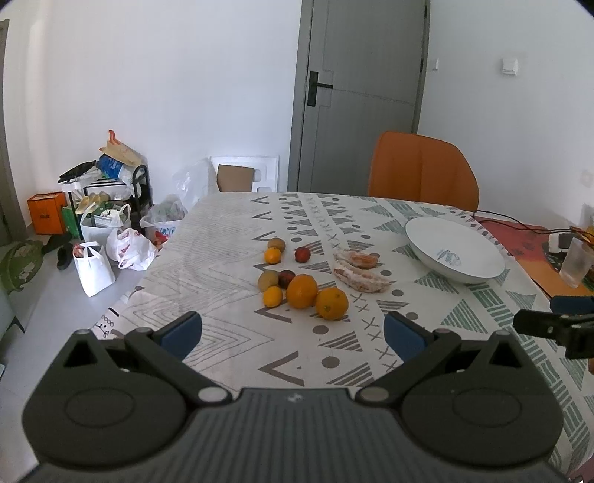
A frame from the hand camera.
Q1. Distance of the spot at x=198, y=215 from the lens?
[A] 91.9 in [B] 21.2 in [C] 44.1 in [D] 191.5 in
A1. [B]

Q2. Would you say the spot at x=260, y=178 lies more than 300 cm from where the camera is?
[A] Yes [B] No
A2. [B]

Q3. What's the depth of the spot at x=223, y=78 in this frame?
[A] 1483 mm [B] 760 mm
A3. [A]

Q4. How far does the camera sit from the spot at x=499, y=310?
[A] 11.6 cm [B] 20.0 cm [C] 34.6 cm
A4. [C]

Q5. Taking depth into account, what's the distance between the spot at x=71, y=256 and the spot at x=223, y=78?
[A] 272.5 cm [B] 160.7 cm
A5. [B]

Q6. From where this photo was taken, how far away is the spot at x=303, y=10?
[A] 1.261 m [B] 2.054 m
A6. [A]

